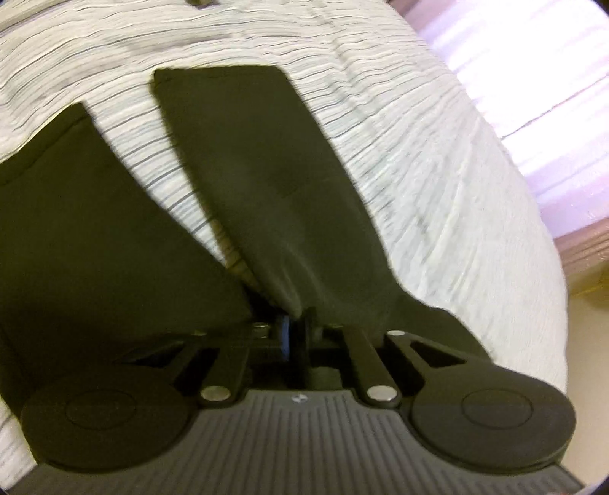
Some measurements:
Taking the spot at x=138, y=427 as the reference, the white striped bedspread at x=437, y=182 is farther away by 33 cm.
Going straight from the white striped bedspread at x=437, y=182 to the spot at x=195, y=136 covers 33 cm.
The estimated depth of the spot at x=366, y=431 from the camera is 5 cm.
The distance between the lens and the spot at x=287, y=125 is 22 cm.
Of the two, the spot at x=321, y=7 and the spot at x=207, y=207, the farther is the spot at x=321, y=7.
